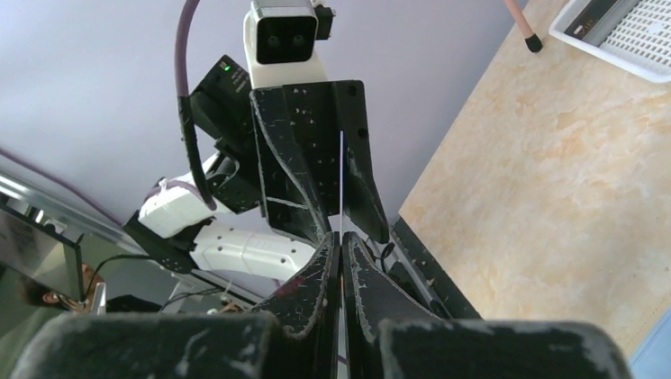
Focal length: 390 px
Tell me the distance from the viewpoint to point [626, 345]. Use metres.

0.265 metres

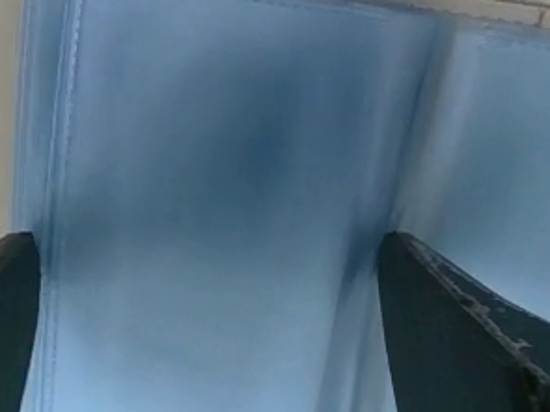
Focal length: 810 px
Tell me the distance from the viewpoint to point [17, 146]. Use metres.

0.151 metres

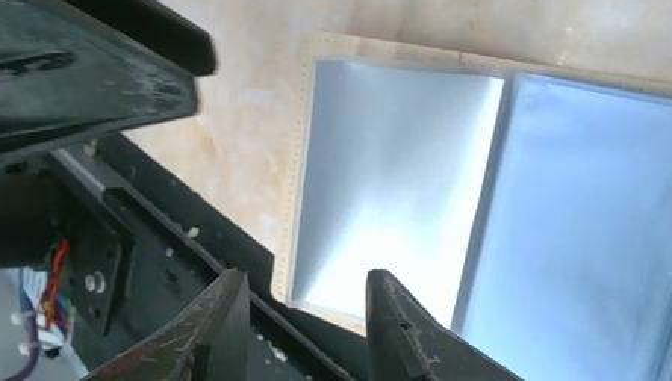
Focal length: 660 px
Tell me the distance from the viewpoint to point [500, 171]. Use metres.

0.202 metres

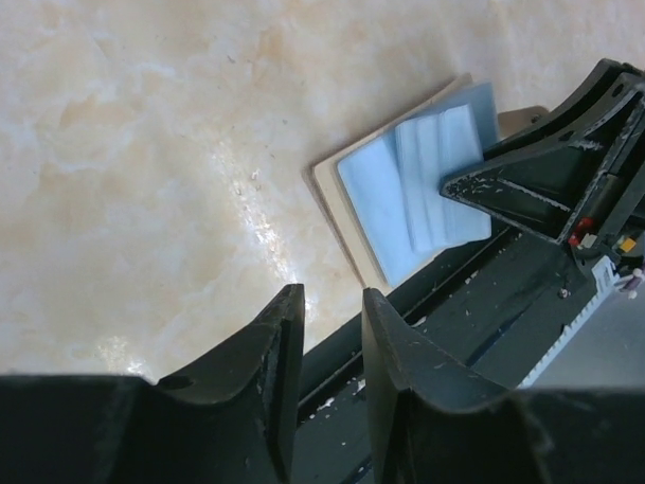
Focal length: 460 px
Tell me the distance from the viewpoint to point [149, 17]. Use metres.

0.236 metres

